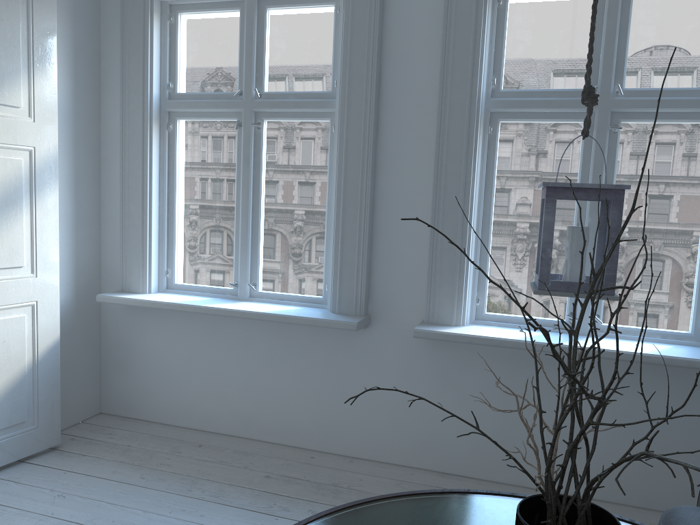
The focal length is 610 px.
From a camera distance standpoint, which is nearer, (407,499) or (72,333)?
(407,499)

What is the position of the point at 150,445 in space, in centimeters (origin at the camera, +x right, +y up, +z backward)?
(-104, -89, -315)

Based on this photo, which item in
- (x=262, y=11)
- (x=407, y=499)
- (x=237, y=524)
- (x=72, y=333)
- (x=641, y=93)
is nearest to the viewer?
(x=407, y=499)

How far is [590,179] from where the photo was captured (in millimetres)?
2692

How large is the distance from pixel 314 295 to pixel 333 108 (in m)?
0.96

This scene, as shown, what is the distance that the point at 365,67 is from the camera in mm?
2847

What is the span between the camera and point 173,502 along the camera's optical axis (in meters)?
2.58

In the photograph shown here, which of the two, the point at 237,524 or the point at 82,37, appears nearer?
the point at 237,524

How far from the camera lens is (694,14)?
255 cm

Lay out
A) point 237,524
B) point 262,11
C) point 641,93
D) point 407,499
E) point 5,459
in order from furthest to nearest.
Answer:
point 262,11, point 5,459, point 641,93, point 237,524, point 407,499

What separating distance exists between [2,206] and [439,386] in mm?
2163

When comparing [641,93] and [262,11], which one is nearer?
[641,93]

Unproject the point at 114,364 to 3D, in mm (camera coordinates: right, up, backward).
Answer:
(-1369, -530, -3524)

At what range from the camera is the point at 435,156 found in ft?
9.14

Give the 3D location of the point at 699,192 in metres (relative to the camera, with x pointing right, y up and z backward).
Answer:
(1.51, 0.35, -2.61)

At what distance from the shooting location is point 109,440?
10.5 feet

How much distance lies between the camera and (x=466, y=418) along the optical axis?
9.62 ft

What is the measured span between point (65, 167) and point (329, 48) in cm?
151

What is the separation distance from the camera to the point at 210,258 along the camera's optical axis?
3.36 metres

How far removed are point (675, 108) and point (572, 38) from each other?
0.54 m

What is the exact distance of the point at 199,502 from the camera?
2590mm

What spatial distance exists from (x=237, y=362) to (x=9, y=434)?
1.11 m

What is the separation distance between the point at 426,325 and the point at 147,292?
1.57 meters
